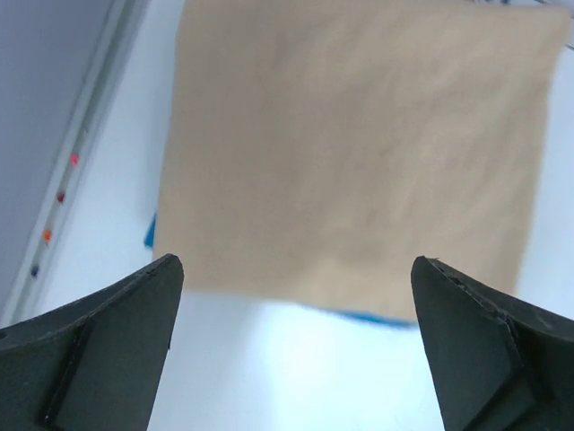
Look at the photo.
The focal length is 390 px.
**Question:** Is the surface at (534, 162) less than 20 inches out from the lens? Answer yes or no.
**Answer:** Yes.

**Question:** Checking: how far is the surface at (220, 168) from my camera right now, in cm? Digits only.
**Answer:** 28.4

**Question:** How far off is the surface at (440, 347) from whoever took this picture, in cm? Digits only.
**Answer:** 11.6

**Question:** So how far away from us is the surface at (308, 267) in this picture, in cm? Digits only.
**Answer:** 28.8

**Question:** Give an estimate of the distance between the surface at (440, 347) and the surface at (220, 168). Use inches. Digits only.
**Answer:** 8.1

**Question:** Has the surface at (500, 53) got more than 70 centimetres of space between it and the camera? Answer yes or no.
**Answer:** No.

